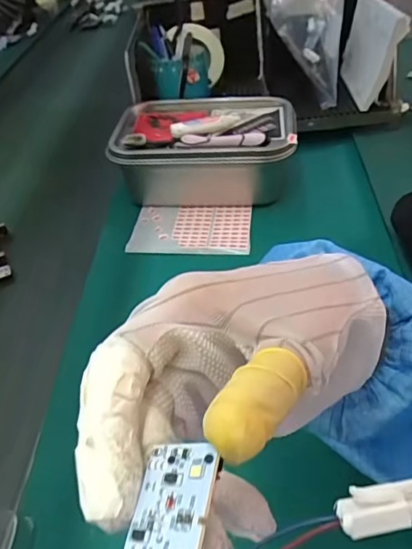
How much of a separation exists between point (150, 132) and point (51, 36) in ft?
3.168

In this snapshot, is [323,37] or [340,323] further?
[323,37]

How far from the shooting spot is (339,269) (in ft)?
0.681

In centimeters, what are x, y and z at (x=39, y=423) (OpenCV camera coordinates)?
(-16.6, 15.0, 50.1)

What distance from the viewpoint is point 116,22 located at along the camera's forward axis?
1367mm

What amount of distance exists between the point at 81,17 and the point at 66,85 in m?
0.460

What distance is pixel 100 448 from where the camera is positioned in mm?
138

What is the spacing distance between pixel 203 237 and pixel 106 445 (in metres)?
0.505

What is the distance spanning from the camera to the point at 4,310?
0.584 metres

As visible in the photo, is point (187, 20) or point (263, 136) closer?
point (263, 136)

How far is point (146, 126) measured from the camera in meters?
0.685

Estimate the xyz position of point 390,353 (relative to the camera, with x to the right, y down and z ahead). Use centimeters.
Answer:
(9.8, 4.2, 26.2)

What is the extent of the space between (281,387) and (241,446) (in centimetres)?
2.5

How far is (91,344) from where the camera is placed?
0.559 meters

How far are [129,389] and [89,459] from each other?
23 millimetres

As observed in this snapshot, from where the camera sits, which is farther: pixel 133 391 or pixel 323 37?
pixel 323 37

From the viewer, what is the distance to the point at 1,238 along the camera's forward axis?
2.246 ft

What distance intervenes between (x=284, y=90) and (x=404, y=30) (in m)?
0.344

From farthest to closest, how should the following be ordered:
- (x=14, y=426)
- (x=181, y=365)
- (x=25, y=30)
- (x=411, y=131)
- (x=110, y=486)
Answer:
(x=25, y=30) > (x=411, y=131) > (x=14, y=426) > (x=181, y=365) > (x=110, y=486)

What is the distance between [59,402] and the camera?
20.38 inches

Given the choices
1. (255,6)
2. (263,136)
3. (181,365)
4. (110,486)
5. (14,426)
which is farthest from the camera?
(255,6)

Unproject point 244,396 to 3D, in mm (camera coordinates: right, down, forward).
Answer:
(11, 34, 139)

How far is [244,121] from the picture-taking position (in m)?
0.674
